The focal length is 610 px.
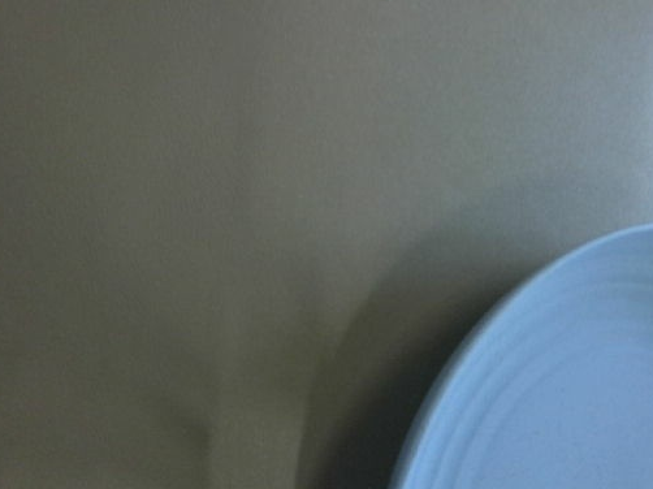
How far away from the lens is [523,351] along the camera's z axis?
19.7cm

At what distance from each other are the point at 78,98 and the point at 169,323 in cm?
6.4

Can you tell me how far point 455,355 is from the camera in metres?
0.19

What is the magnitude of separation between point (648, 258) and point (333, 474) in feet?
0.42

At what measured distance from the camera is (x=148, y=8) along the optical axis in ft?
0.55

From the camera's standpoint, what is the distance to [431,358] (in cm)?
19.7

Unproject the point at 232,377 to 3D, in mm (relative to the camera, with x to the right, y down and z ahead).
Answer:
(-27, 38, 175)

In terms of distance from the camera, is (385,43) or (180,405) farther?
(385,43)

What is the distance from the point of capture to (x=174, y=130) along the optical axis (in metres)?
0.17

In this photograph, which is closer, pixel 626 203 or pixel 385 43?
pixel 385 43

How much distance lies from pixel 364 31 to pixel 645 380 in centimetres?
16.5

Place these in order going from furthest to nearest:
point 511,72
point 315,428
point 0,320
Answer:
point 511,72
point 315,428
point 0,320

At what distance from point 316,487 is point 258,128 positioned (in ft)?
0.36

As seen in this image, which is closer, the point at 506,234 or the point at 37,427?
the point at 37,427

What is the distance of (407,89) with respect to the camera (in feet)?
0.64

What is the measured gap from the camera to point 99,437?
0.16 m

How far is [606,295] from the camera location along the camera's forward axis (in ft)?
0.68

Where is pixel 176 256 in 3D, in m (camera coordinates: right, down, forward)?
(-0.041, 0.003, 0.170)

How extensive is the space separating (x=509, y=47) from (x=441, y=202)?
61 millimetres

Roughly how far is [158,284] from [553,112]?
0.484ft

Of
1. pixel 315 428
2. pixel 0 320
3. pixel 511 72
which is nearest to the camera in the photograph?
pixel 0 320

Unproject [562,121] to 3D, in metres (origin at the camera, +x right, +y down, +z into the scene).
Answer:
(0.086, -0.045, 0.215)

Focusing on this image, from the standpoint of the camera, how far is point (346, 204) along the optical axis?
187mm
